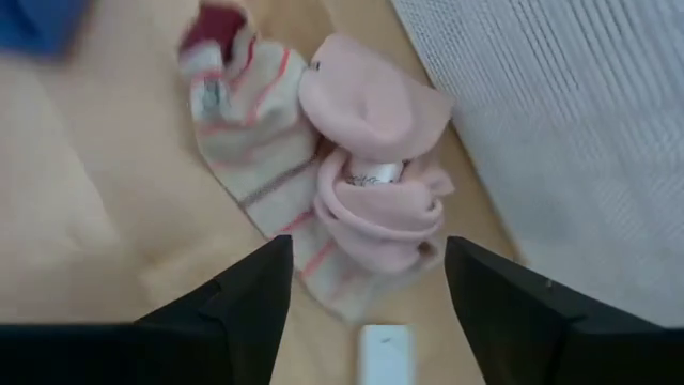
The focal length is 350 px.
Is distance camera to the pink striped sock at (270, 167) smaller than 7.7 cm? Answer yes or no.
No
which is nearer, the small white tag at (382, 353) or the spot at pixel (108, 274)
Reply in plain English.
The spot at pixel (108, 274) is the nearer one.
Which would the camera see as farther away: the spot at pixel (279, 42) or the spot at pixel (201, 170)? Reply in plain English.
Probably the spot at pixel (279, 42).
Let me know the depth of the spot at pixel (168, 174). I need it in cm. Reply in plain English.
It's roughly 15.0 cm from the lens.
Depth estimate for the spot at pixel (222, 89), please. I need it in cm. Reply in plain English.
That's 14.2 cm.
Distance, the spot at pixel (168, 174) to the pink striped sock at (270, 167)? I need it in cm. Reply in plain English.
It's about 4.5 cm.
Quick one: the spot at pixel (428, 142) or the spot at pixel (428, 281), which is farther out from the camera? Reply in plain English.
The spot at pixel (428, 281) is the farther one.
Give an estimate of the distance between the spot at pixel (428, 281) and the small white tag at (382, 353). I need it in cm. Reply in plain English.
It comes to 5.1 cm.
